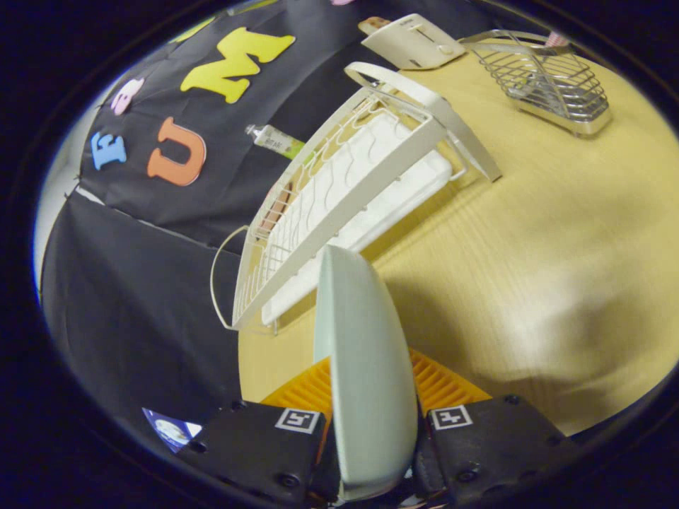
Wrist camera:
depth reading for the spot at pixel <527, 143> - 12 cm
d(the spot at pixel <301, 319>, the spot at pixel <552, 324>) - 30 cm
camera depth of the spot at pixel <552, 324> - 8 cm
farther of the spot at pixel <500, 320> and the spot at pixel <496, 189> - the spot at pixel <496, 189>
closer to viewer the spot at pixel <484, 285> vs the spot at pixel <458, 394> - the spot at pixel <458, 394>
